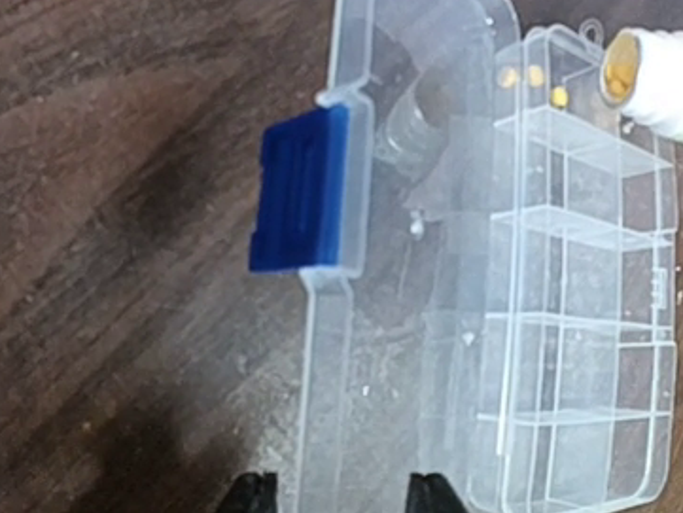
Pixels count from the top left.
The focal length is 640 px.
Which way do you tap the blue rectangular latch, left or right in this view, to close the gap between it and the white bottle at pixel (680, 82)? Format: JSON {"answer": "right"}
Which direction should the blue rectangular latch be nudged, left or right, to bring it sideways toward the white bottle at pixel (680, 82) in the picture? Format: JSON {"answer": "right"}
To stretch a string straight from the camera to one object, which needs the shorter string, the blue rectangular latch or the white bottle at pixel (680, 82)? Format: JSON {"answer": "the blue rectangular latch"}
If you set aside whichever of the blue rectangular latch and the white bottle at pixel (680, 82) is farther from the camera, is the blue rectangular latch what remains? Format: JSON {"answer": "yes"}
